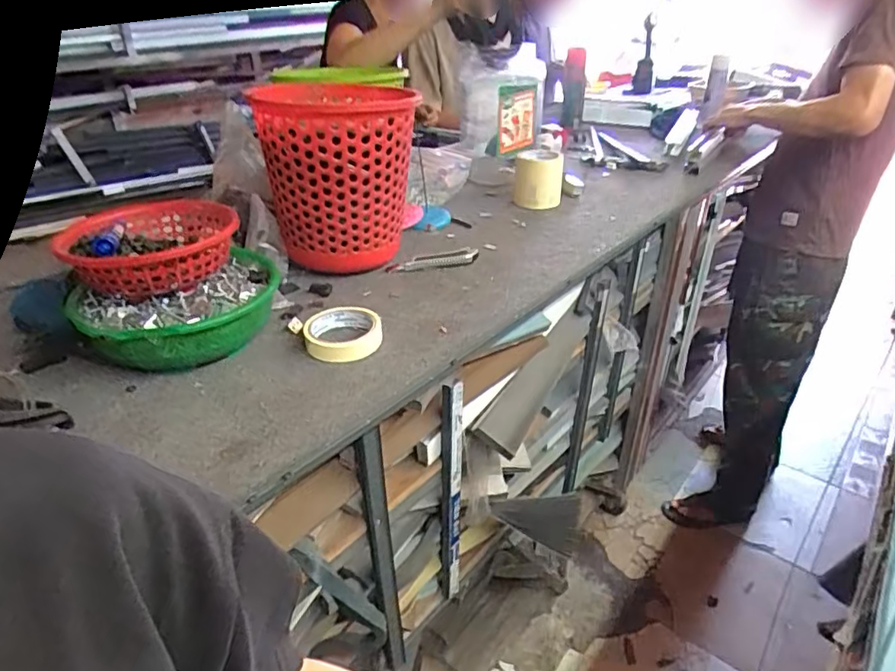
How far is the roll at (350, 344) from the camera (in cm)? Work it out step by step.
Edges: (302, 335), (383, 335)
Real span: about 10.1 cm
Span in pixels = 383 - 302 = 81 px
Focal length: about 580 px
Distance = focal length * real span / span in pixels = 580 * 10.1 / 81 = 72.3 cm
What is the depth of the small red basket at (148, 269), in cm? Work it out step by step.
Edges: (55, 256), (237, 214)
Real span: about 22.8 cm
Span in pixels = sqrt((237 - 55)^2 + (256 - 214)^2) = 187 px
Distance = focal length * real span / span in pixels = 580 * 22.8 / 187 = 70.7 cm
